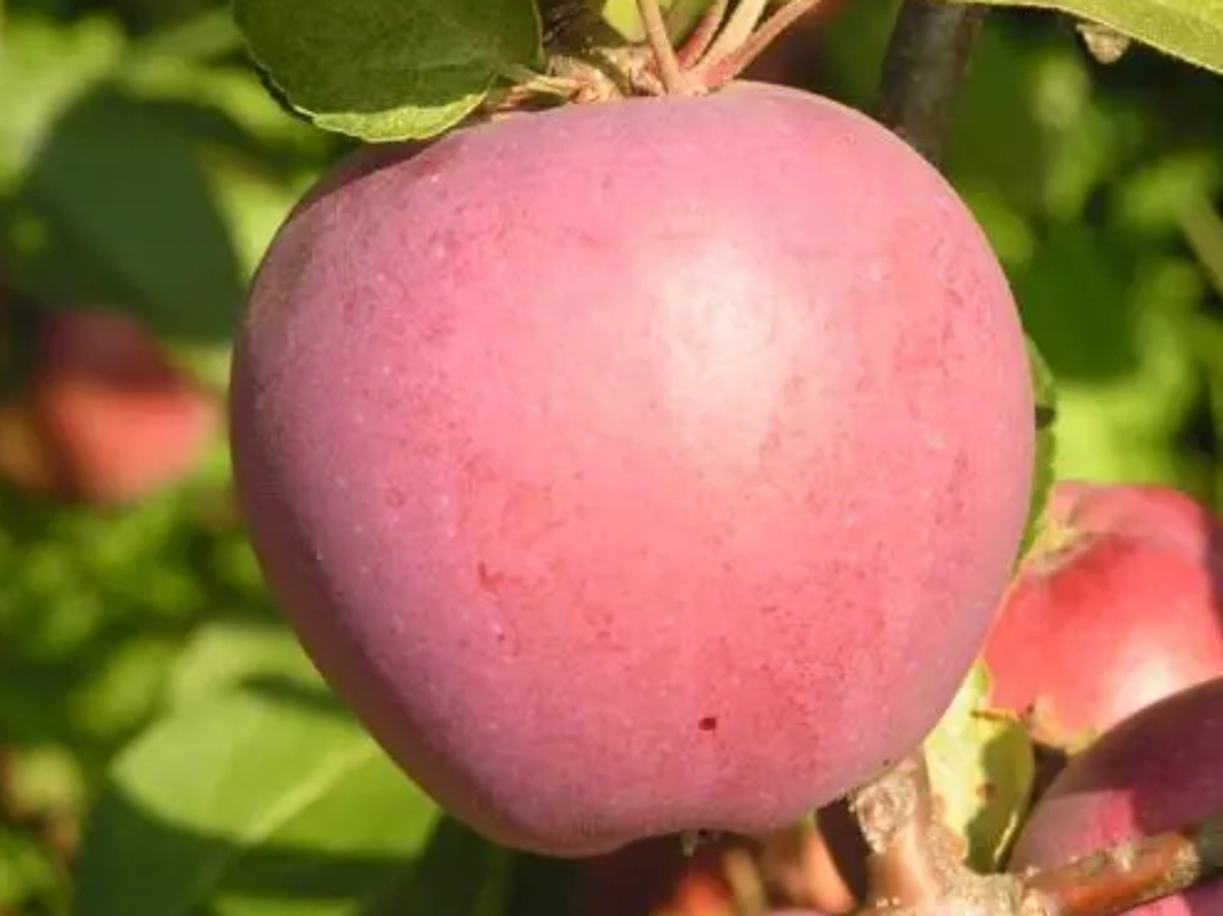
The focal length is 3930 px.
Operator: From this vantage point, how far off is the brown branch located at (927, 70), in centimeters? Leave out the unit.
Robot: 46.9
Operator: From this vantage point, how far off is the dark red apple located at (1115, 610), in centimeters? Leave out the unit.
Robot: 48.3
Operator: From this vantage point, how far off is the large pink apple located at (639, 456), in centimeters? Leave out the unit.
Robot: 37.7
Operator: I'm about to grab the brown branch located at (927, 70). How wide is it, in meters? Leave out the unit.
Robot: 0.010
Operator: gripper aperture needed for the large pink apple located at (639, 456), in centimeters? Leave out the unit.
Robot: 7.7
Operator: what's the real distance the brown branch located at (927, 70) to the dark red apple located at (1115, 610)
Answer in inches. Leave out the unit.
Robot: 2.8
